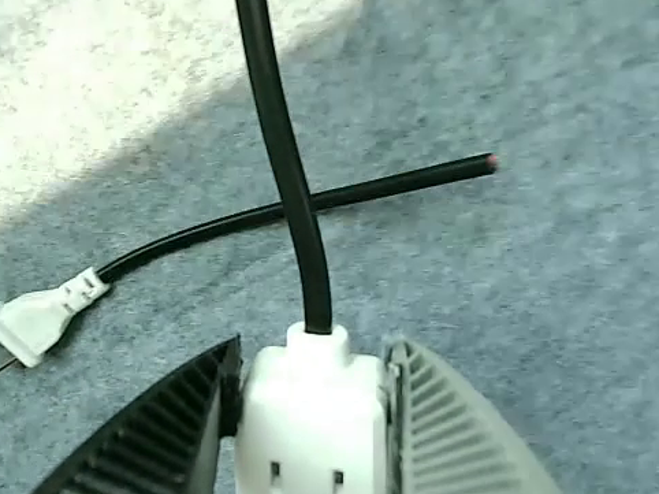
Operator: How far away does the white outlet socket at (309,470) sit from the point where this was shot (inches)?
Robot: 4.6 inches or so.
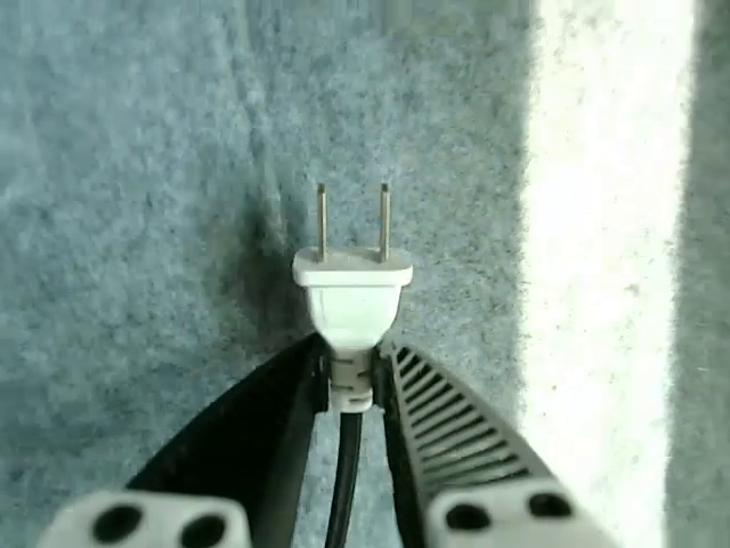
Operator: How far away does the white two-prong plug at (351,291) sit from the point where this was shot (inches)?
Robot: 4.5 inches or so.
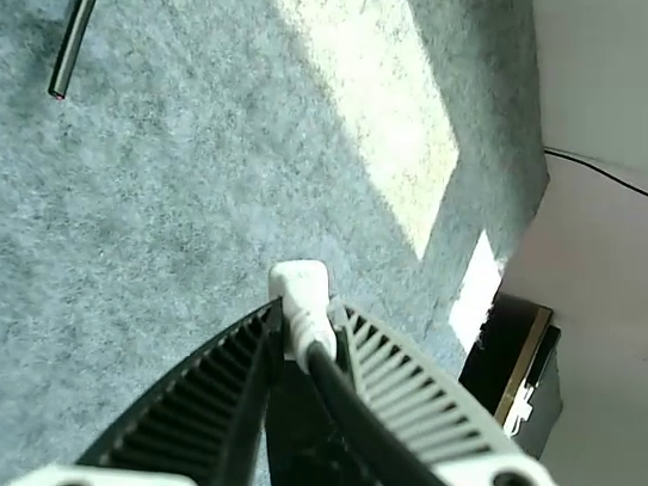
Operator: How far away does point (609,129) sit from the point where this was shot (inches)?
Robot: 22.9 inches or so.
